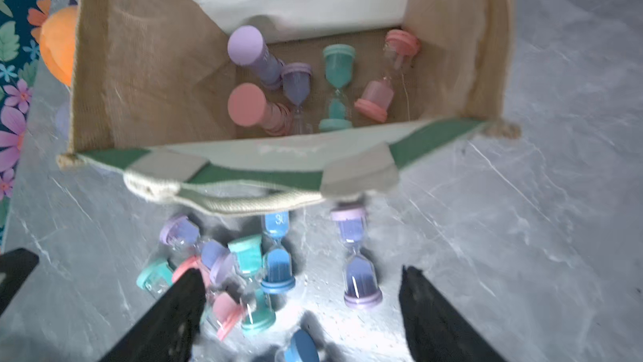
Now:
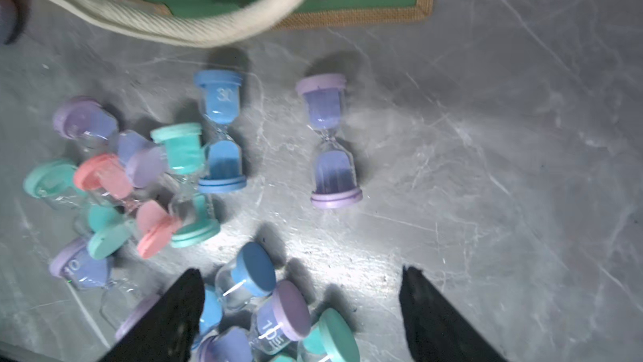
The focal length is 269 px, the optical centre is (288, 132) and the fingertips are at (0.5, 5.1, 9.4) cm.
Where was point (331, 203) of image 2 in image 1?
[359, 305]
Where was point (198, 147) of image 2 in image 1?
[260, 253]
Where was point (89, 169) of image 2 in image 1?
[183, 270]
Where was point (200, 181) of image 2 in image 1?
[262, 282]
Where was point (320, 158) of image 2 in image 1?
[349, 265]
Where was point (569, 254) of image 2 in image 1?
[549, 349]
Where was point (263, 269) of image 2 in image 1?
[310, 353]
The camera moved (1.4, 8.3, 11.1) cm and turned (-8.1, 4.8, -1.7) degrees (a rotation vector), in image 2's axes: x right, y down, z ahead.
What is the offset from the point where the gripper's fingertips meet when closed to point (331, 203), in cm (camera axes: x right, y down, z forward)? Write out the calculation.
In image 1: (359, 305)
Lens distortion: small, but non-square pixels can throw off triangulation
Estimated depth ≈ 22.2 cm
Right of the camera ≈ 3.6 cm
Down from the camera ≈ 5.5 cm
From the fingertips = (right, down, depth) - fingertips = (3.6, 5.5, 22.2) - (0.5, 5.1, 9.4) = (3.1, 0.4, 12.8) cm
Between the fingers? no
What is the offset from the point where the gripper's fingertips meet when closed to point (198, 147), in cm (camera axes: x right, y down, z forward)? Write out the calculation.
In image 1: (260, 253)
Lens distortion: small, but non-square pixels can throw off triangulation
Estimated depth ≈ 25.4 cm
Right of the camera = (x - centre x) * depth / focal length = (198 - 288) * 25.4 / 269 = -8.5 cm
Down from the camera = (y - centre y) * depth / focal length = (147 - 132) * 25.4 / 269 = 1.4 cm
From the fingertips = (right, down, depth) - fingertips = (-8.5, 1.4, 25.4) - (0.5, 5.1, 9.4) = (-9.0, -3.7, 16.0) cm
Between the fingers? no
